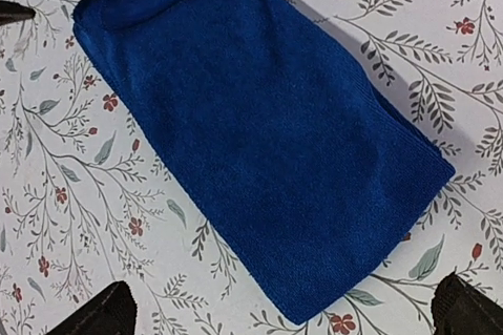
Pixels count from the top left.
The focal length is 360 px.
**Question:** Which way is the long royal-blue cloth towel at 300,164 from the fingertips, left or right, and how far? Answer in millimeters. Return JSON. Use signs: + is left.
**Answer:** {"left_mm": -12}

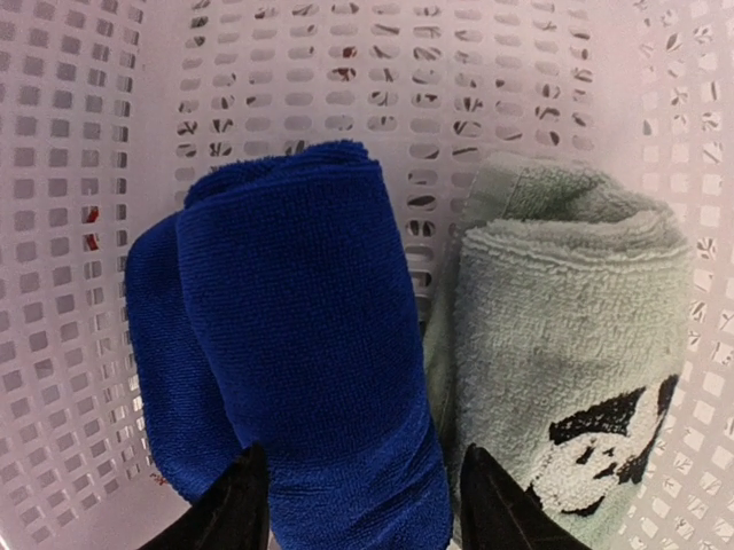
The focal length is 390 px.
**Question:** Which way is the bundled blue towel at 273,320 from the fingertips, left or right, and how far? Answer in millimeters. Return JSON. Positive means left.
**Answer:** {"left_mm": 22}

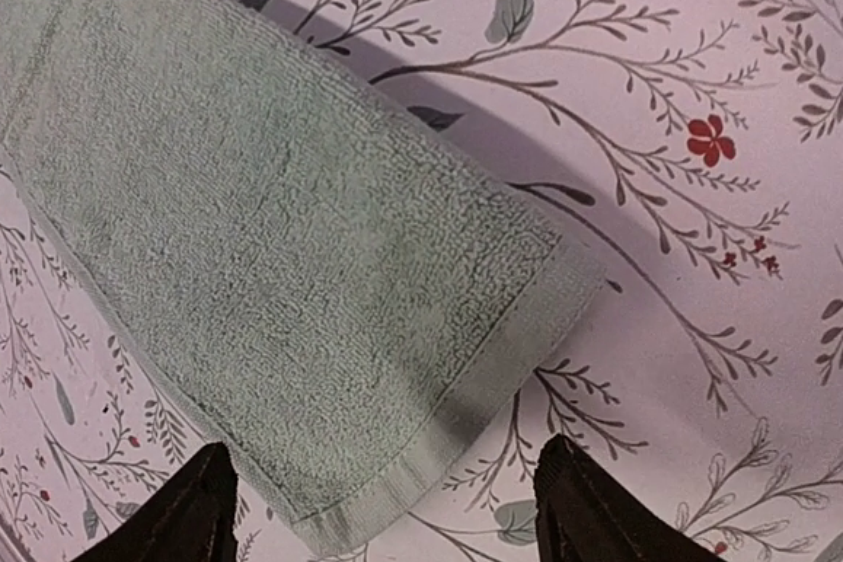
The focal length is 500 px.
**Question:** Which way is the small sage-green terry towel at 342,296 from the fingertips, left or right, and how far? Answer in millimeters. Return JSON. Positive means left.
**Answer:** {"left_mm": 11}

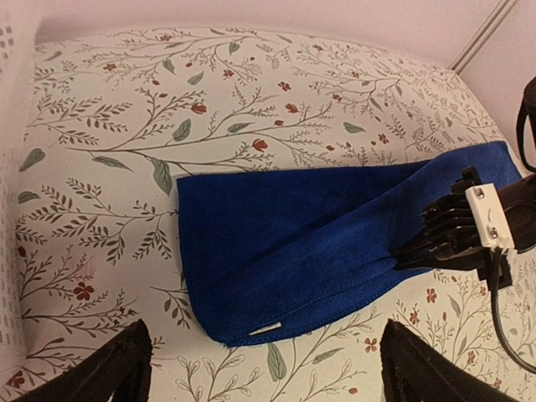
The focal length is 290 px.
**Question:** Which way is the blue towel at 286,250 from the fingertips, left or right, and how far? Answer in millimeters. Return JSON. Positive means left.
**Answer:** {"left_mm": -16}

